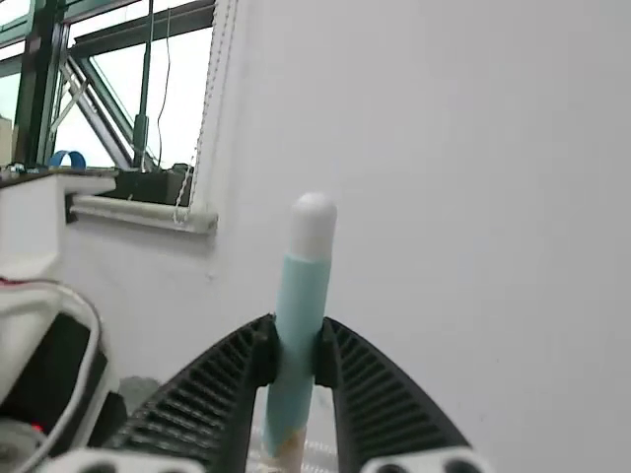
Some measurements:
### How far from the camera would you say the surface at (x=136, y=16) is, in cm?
105.8 cm

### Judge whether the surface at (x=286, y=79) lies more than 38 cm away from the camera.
yes

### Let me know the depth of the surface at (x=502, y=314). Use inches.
15.2 in

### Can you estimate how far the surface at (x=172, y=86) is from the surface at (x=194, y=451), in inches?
38.0 in

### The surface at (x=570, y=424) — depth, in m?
0.349 m

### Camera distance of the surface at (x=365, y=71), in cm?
47.8 cm

